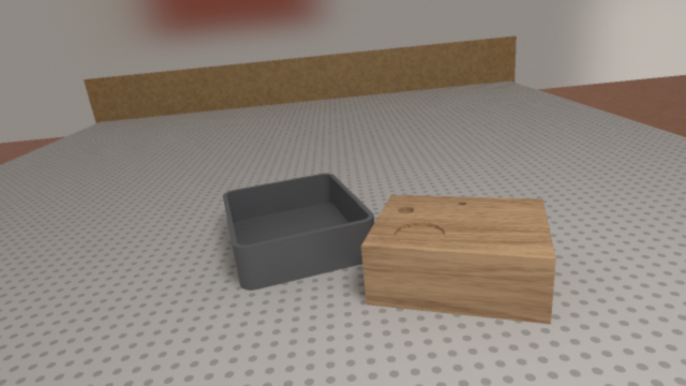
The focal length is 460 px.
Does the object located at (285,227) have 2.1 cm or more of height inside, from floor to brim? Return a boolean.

true

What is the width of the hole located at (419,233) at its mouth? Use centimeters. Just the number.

3.6

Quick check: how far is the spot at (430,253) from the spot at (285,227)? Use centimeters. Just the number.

20.0

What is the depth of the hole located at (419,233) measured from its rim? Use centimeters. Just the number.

0.3

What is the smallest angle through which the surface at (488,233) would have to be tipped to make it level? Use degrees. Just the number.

0

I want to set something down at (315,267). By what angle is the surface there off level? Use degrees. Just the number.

90

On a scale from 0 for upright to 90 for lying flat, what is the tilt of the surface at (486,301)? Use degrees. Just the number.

0

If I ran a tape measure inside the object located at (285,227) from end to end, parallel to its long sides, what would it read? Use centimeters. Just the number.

13.8

